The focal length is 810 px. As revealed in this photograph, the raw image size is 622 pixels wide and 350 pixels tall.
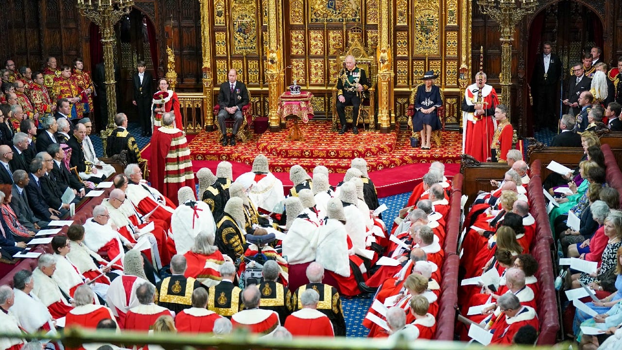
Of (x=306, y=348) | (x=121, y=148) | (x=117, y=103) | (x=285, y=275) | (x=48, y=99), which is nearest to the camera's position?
(x=306, y=348)

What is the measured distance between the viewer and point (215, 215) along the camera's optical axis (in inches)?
408

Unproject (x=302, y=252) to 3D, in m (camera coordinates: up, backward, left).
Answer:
(-0.88, -9.17, 0.10)

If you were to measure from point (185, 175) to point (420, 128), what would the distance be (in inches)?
187

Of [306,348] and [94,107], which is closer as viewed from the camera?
[306,348]

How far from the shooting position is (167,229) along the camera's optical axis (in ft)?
35.6

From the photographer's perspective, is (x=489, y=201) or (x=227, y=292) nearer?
(x=227, y=292)

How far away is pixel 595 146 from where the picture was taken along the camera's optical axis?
10312mm

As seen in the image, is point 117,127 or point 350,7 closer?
point 117,127

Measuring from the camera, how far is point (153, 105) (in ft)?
45.3

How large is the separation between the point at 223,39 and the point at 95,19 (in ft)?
13.0

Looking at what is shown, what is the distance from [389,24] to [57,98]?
689 centimetres

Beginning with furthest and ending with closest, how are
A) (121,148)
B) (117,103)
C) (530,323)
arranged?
(117,103)
(121,148)
(530,323)

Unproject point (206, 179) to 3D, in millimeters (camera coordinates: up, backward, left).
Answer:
(-60, -10602, 1364)

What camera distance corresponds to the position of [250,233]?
9836 millimetres

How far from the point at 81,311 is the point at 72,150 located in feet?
17.3

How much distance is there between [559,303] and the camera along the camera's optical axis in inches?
298

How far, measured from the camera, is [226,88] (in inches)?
612

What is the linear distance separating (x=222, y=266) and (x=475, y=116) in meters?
7.10

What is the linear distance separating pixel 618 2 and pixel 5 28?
12735mm

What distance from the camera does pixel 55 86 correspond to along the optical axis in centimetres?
1650

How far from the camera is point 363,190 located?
1086 centimetres

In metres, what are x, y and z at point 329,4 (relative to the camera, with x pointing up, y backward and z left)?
(3.54, -16.83, -0.39)
